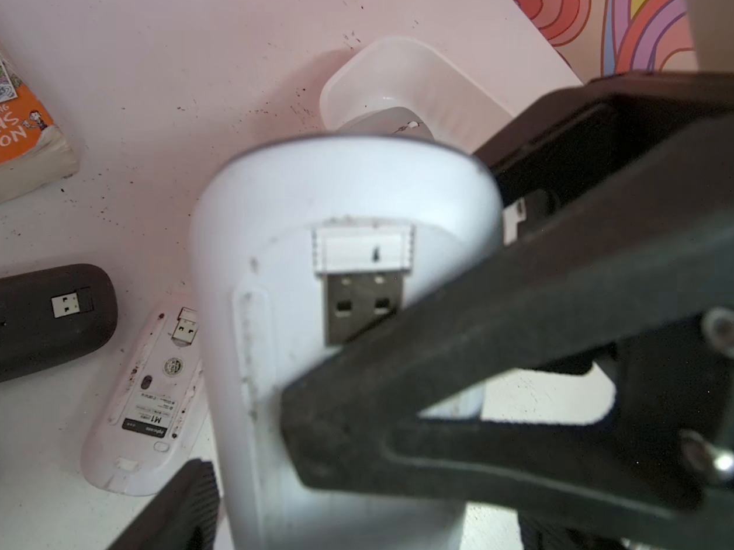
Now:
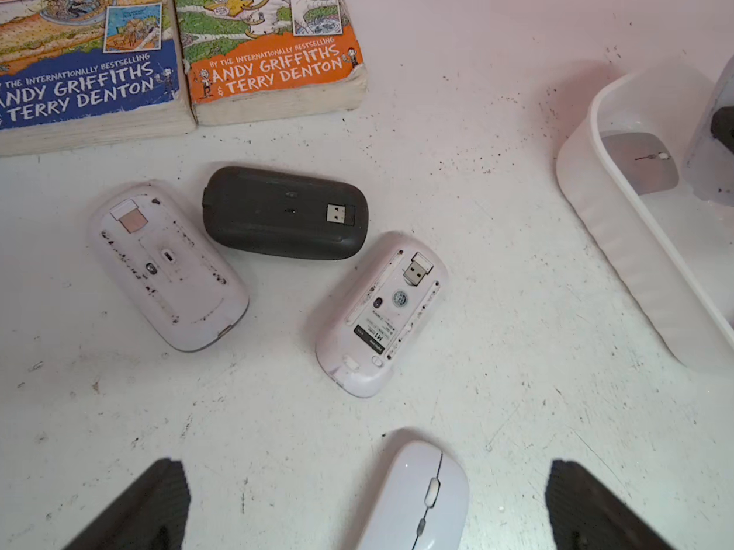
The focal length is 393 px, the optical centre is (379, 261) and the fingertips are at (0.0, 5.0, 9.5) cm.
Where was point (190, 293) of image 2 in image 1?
out of view
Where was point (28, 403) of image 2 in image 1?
out of view
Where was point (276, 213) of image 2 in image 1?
out of view
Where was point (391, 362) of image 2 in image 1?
[179, 439]
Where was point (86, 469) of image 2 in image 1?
out of view
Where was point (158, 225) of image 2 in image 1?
out of view
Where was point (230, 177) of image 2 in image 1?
out of view
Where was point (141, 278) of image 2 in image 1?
out of view
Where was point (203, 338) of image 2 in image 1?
out of view
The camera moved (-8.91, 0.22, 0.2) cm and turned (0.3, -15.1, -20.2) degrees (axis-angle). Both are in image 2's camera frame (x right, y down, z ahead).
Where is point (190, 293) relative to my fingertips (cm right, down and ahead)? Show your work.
Same point in image 1: out of view, so can't triangulate
Depth by eye ≈ 23.7 cm
Right of the camera = (x − centre x) × depth / focal length = (190 − 379) × 23.7 / 393 = -11.4 cm
Down from the camera = (y − centre y) × depth / focal length = (293 − 261) × 23.7 / 393 = 1.9 cm
Offset = (right, down, depth) − fingertips = (-11.4, 1.9, 23.7) − (0.0, 5.0, 9.5) = (-11.4, -3.1, 14.2) cm
Would closing now pinch that exact spot? no
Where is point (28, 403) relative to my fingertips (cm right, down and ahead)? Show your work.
Same point in image 1: out of view, so can't triangulate
Depth by eye ≈ 22.8 cm
Right of the camera ≈ -20.5 cm
Down from the camera ≈ 7.7 cm
Offset = (right, down, depth) − fingertips = (-20.5, 7.7, 22.8) − (0.0, 5.0, 9.5) = (-20.5, 2.7, 13.3) cm
Would closing now pinch that exact spot? no
